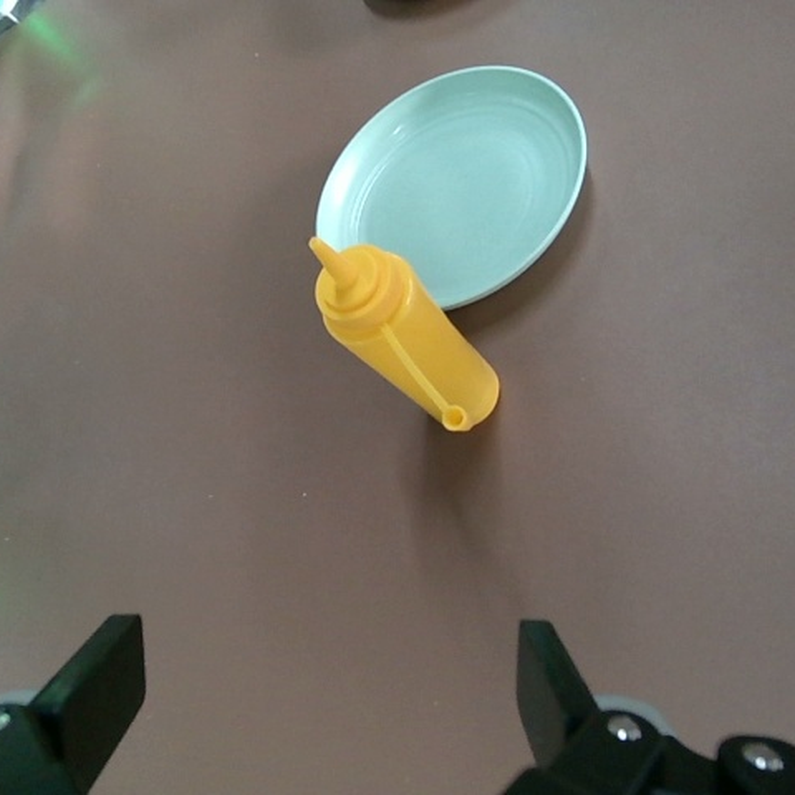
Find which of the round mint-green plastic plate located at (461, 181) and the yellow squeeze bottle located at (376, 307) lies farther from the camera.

The round mint-green plastic plate is further away.

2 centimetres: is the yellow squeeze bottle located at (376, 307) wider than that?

Yes

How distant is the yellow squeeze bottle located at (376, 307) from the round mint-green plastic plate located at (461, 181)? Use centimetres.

23.1 centimetres or so.

